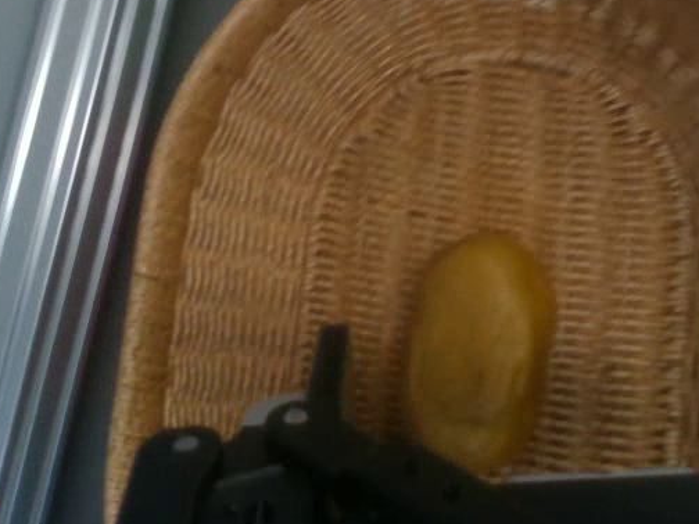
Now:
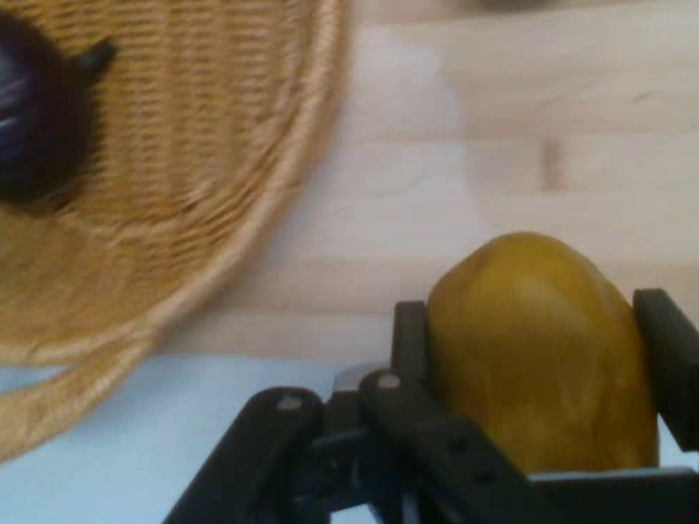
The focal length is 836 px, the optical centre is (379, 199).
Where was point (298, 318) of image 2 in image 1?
out of view
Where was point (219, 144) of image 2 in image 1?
out of view
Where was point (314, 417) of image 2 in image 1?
on the gripper
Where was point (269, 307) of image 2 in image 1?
out of view
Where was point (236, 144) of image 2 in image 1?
out of view
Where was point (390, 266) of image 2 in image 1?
out of view
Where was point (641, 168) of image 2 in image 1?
out of view
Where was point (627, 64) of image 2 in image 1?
out of view
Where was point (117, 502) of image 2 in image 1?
out of view
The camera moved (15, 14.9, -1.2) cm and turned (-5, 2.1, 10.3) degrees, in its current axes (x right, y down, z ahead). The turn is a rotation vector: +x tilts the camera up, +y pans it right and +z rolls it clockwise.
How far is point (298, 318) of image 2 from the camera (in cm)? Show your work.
Match in image 1: out of view, so can't triangulate
Depth ≈ 35.9 cm
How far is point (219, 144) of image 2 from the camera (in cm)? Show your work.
Match in image 1: out of view, so can't triangulate
Depth ≈ 35.8 cm
